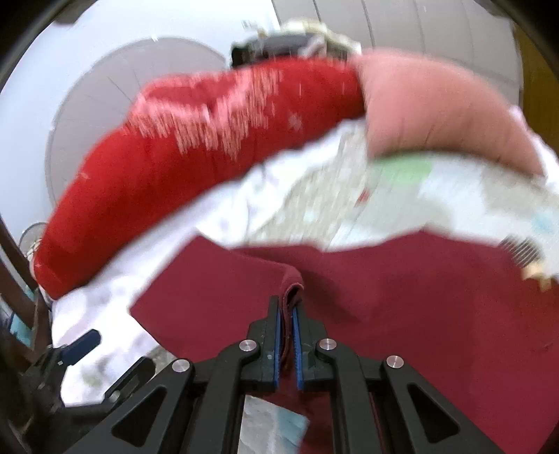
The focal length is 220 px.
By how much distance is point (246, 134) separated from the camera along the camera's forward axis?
1.042ft

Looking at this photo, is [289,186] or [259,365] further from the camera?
[289,186]

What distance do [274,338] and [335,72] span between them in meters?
0.542

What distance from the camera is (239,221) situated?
0.235 m

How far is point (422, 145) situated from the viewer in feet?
0.774

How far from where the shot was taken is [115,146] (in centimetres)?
22.8

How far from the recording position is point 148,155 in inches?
9.71

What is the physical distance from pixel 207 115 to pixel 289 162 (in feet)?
0.512

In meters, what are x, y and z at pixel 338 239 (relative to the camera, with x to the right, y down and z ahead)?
(0.052, -0.008, 0.190)

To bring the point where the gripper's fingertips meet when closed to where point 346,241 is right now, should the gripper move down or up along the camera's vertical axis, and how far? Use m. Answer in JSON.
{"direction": "up", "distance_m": 0.043}

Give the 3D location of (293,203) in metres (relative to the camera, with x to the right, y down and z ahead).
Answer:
(0.015, -0.049, 0.235)

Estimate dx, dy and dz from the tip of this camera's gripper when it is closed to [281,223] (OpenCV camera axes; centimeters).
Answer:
(0.0, -6.1, 8.9)

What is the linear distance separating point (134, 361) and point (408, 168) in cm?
36.6

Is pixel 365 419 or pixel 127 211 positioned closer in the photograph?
pixel 365 419

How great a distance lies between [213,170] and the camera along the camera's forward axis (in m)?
0.318

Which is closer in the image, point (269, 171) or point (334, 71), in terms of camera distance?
point (269, 171)

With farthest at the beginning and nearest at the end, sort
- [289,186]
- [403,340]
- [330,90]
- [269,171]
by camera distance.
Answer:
[330,90]
[269,171]
[289,186]
[403,340]

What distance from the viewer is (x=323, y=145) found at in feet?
1.064

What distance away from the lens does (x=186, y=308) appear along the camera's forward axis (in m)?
0.155

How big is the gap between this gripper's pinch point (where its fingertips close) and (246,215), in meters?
0.136

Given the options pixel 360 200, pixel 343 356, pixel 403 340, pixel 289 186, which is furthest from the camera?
pixel 289 186

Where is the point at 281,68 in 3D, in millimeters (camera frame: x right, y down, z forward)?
(3, -377, 336)

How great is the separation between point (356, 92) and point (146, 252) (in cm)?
53.1

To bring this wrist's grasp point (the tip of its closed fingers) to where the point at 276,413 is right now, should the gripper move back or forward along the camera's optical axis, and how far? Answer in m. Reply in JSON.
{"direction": "back", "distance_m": 0.023}

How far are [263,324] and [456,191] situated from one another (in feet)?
0.834

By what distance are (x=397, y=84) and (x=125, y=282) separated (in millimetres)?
444

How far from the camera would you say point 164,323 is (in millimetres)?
156
